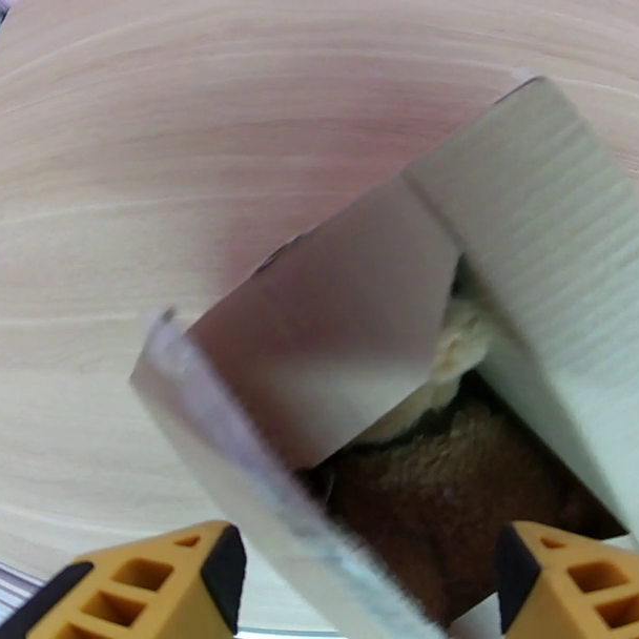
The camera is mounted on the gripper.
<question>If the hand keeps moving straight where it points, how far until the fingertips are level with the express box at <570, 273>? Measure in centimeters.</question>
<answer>8.8</answer>
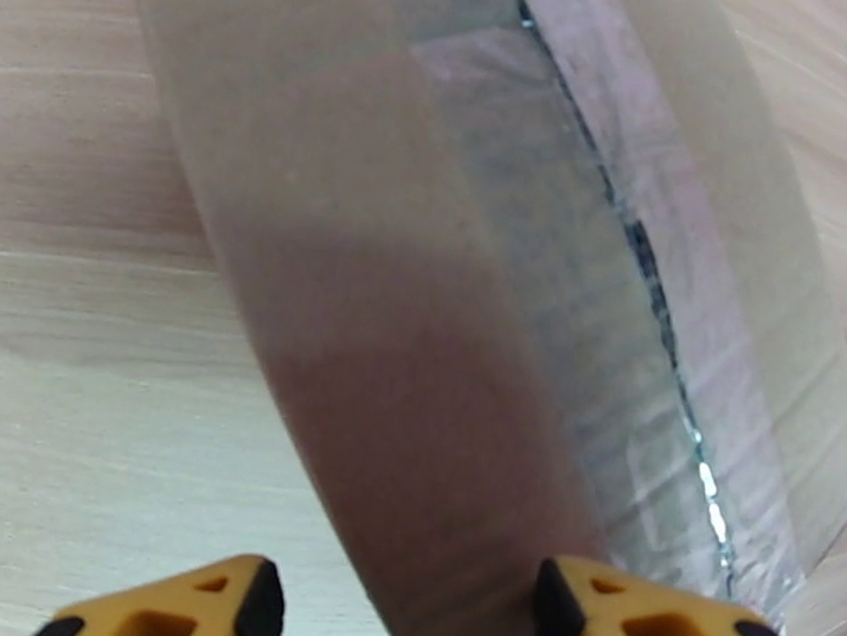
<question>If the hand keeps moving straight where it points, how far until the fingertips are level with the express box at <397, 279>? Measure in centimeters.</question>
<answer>2.8</answer>
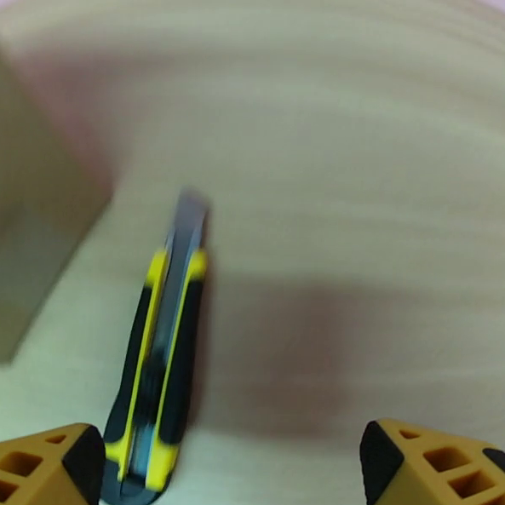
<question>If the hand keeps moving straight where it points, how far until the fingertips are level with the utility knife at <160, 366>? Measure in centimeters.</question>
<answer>7.1</answer>
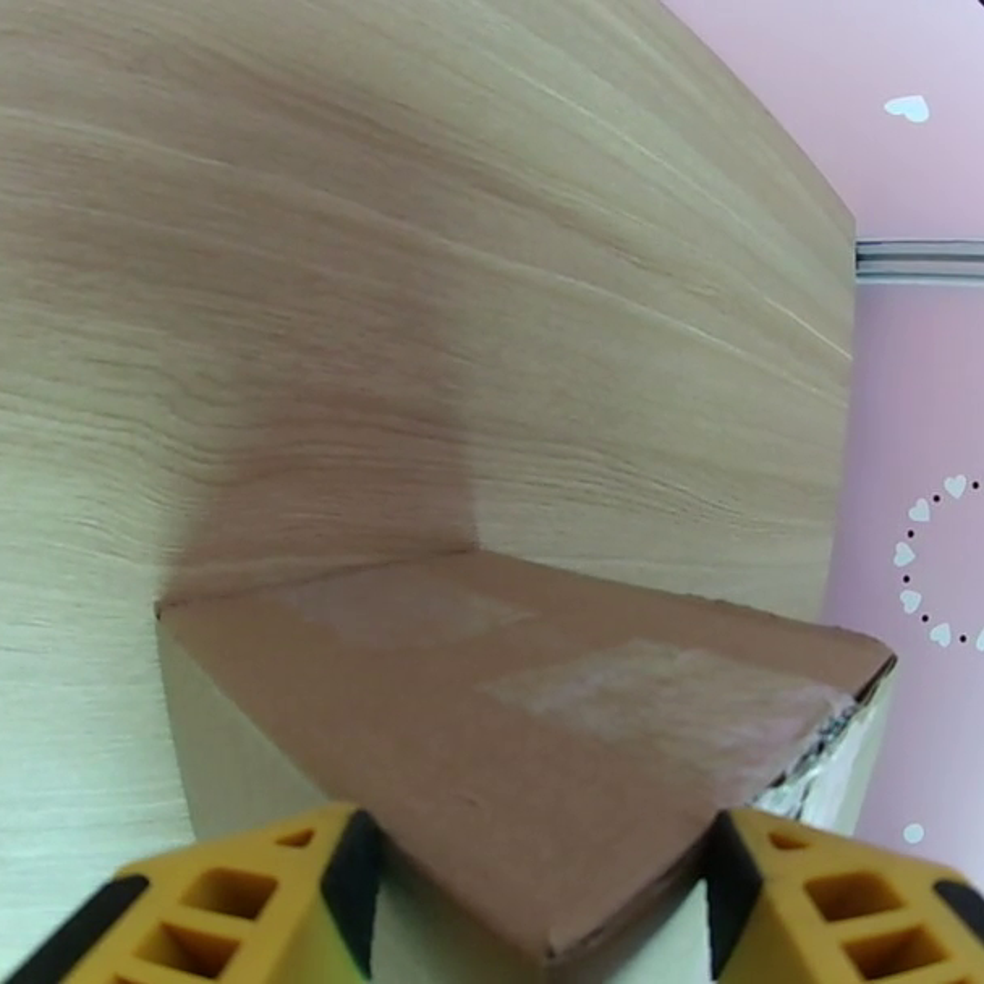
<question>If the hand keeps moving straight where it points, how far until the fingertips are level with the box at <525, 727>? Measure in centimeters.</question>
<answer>3.0</answer>
